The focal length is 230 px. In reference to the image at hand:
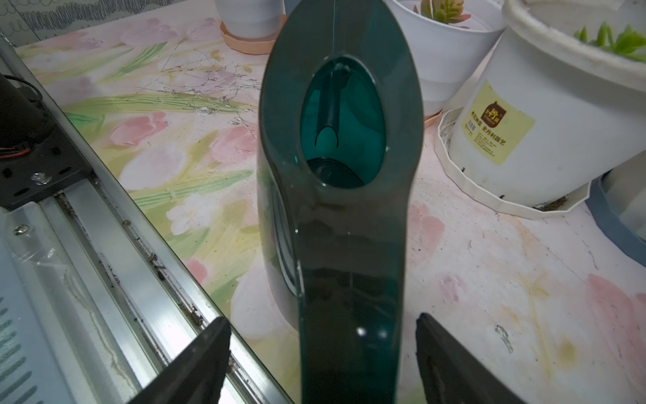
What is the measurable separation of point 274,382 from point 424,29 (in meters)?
0.30

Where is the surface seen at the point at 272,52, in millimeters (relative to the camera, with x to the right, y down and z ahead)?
(-22, -63, 105)

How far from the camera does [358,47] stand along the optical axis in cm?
10.6

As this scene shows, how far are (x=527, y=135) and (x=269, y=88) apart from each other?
0.22 meters

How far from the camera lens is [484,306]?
19.1cm

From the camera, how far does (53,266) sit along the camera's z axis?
0.19 m

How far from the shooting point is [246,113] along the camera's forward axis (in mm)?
311

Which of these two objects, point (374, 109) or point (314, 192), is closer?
point (314, 192)

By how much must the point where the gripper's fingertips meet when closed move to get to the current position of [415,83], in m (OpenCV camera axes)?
(0.043, -0.099, 0.008)

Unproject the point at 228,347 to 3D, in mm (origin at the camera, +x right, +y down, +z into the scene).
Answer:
(-39, 59, 96)

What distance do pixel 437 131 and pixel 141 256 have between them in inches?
13.44

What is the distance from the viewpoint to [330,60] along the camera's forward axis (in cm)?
10.5

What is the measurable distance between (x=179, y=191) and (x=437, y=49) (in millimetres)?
291

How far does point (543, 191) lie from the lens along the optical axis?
220mm

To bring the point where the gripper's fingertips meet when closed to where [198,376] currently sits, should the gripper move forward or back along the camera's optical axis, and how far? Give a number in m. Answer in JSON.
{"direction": "back", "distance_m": 0.022}

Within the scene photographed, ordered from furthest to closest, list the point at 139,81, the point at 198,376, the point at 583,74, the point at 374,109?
the point at 139,81, the point at 583,74, the point at 374,109, the point at 198,376

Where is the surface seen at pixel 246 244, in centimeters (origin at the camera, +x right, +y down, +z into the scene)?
(-6.9, 4.1, 21.2)

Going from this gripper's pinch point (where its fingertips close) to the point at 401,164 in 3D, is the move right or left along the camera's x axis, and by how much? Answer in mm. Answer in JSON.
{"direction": "right", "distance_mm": 31}

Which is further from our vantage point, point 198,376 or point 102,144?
point 102,144

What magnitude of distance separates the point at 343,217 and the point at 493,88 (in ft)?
0.72

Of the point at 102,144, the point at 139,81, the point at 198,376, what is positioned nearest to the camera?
the point at 198,376

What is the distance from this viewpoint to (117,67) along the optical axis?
14.06 inches

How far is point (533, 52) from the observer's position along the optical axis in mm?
164

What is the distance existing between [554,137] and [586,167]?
0.04m

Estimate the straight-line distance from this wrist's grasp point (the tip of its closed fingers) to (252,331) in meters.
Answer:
0.10

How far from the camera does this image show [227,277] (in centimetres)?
19.5
